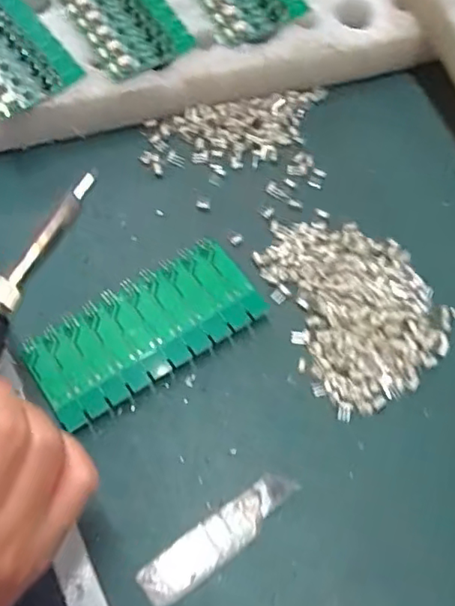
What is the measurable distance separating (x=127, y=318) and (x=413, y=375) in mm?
175

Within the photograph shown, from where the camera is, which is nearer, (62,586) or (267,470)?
(62,586)

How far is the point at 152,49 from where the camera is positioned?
1.301 feet

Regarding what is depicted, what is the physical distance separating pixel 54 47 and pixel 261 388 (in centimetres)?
25.9

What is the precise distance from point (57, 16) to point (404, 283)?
287mm

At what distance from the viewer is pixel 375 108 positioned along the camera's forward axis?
43.6 centimetres

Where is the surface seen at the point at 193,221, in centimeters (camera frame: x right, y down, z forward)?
(-2.2, -5.2, 38.7)

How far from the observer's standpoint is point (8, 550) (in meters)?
0.191

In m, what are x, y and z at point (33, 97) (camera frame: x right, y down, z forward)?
(-0.122, -0.127, 0.376)

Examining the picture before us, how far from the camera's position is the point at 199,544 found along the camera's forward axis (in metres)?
0.295

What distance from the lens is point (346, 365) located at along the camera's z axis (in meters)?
0.343

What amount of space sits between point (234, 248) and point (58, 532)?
0.221 metres

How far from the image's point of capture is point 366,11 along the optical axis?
1.403ft

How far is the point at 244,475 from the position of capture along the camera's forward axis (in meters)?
0.319

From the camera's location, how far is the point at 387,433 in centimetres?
33.5

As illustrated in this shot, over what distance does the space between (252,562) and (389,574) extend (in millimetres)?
75

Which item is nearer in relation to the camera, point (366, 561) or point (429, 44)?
point (366, 561)

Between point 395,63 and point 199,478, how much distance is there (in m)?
0.318

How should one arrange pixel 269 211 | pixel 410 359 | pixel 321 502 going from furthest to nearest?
pixel 269 211 → pixel 410 359 → pixel 321 502

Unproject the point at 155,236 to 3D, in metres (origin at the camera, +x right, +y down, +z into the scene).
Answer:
(-0.047, -0.042, 0.381)

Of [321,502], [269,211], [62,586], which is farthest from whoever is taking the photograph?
[269,211]

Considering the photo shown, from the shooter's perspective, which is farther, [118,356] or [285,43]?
[285,43]

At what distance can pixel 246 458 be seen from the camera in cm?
32.4
